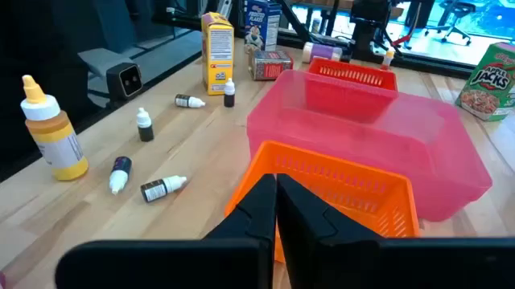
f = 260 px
- If the robot picked up the pink box @ (x=394, y=131) and carried it to the yellow cap @ (x=36, y=97), would that object end up farther from the camera or closer to it than where it started?
- Closer.
- Going by the image alone, is the small bottle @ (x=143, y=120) on the right or the left of the pink box @ (x=394, y=131)?
- Left.
- Left or right: which lateral move takes the gripper toward the yellow cap @ (x=36, y=97)?
- Left.
- what vertical direction in the picture gets the gripper closer to the yellow cap @ (x=36, y=97), down or up?
- Up.
- Does pushing the gripper 550mm ahead make its fingertips overshoot the small bottle?
- Yes.
